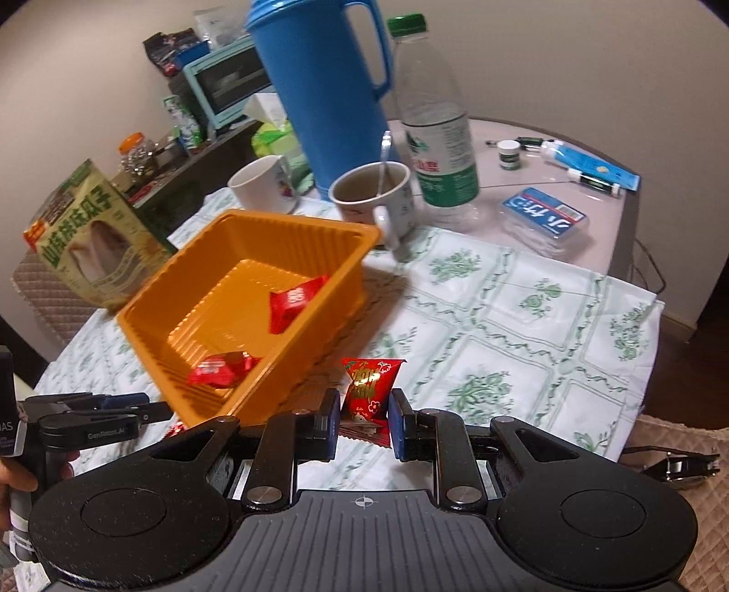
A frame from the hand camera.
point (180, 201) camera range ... 124.1 centimeters
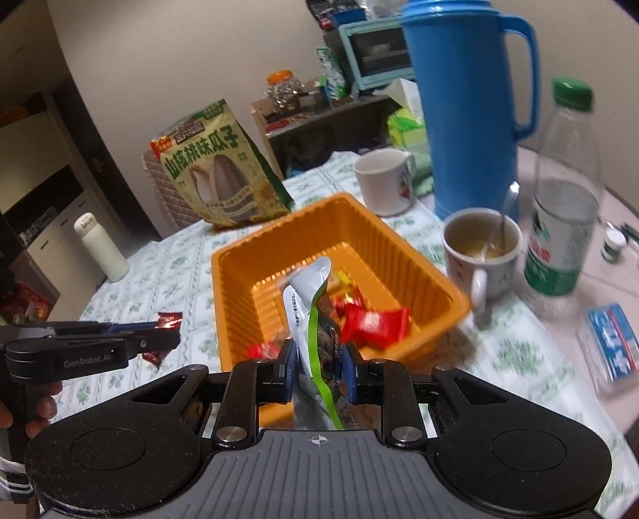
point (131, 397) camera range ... 6.4 centimeters
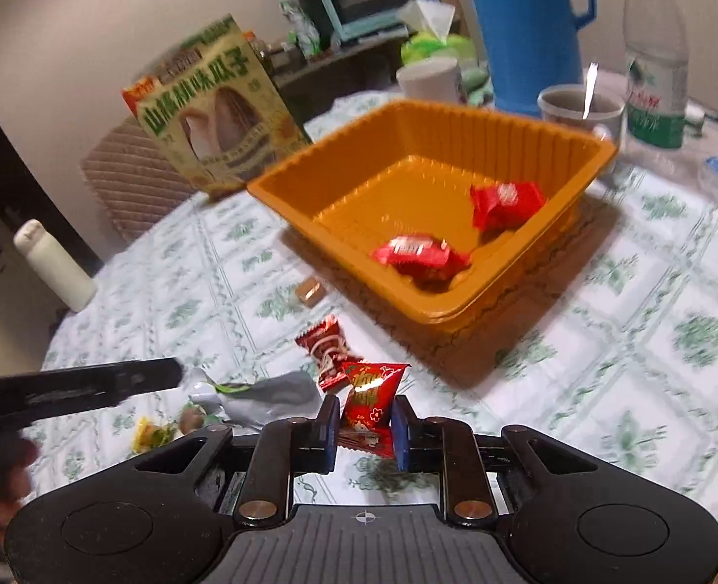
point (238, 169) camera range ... 50.0 centimeters
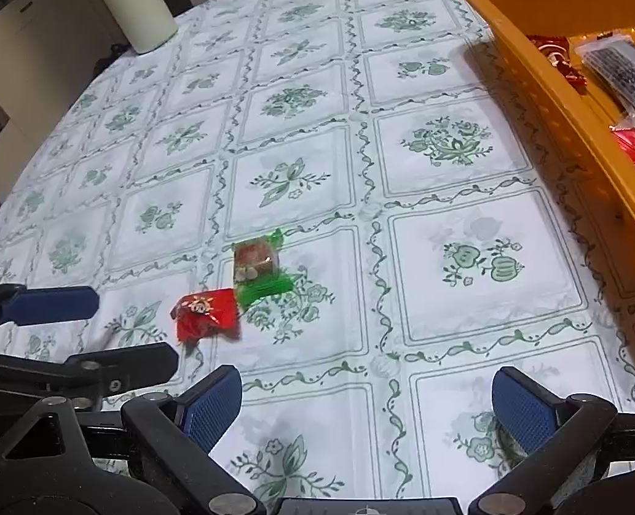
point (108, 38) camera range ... 265.5 centimeters
